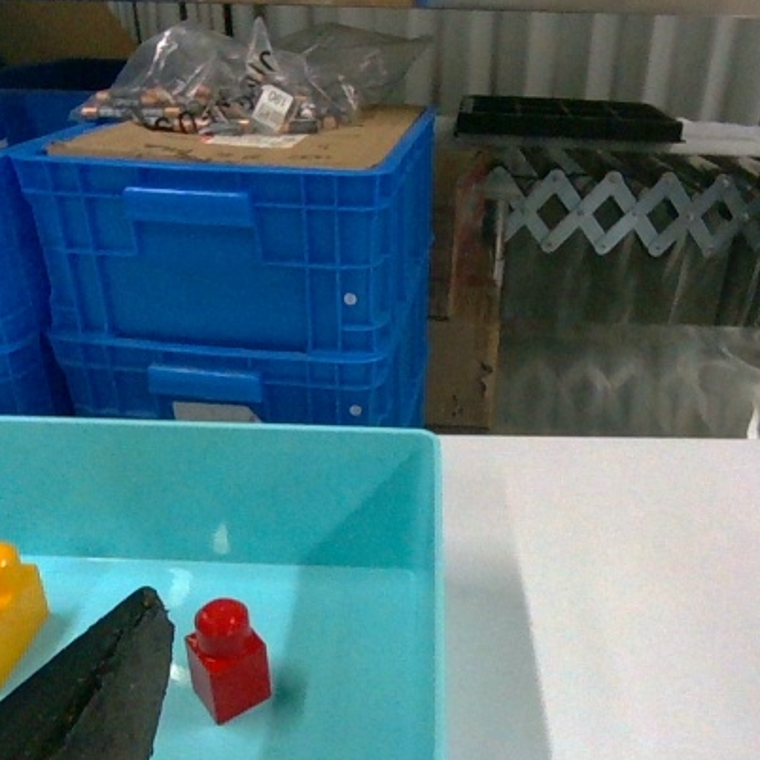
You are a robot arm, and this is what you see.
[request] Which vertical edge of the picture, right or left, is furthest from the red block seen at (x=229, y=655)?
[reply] Right.
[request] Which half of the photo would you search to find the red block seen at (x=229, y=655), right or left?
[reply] Left.
